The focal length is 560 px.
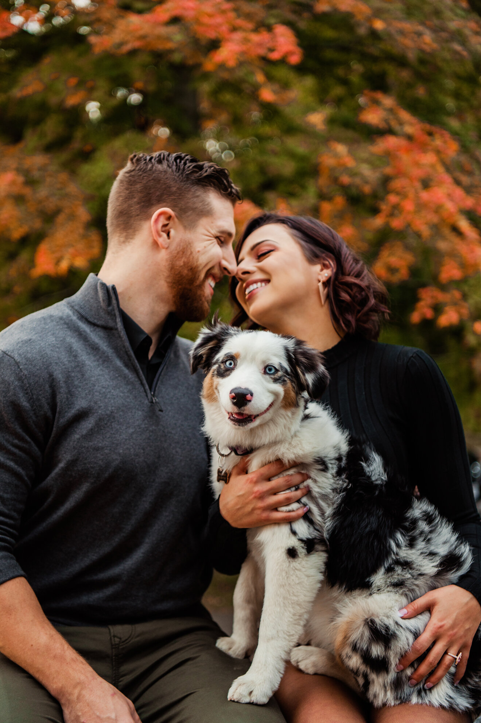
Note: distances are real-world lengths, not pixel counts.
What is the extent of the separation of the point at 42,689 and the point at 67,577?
0.45 m

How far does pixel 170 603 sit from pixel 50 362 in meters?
1.27

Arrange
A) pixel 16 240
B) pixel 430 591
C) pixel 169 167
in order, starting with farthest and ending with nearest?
pixel 16 240, pixel 169 167, pixel 430 591

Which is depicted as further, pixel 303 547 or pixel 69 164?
pixel 69 164

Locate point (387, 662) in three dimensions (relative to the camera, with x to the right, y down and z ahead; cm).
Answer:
(57, 116, 216)

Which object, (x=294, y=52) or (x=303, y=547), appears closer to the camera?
(x=303, y=547)

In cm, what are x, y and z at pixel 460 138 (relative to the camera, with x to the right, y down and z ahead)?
(215, -217, 549)

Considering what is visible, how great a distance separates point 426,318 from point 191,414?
12.0 feet

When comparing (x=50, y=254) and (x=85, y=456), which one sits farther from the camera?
(x=50, y=254)

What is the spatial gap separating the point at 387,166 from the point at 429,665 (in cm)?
431

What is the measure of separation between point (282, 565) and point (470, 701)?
896mm

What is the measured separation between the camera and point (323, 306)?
3058mm

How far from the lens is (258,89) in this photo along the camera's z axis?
545cm

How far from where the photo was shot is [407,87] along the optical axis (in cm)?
583

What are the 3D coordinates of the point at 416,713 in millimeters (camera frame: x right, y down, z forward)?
(668, 1337, 2121)

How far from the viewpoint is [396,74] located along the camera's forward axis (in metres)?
5.75

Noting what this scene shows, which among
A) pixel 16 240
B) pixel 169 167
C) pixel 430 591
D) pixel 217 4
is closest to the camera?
pixel 430 591

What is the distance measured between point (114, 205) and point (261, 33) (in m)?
2.67

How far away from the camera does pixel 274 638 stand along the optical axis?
2216mm

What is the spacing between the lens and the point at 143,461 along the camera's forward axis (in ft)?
8.50

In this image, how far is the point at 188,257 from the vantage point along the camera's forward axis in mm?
3000

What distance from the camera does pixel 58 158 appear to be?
568 centimetres

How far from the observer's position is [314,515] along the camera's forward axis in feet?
7.93
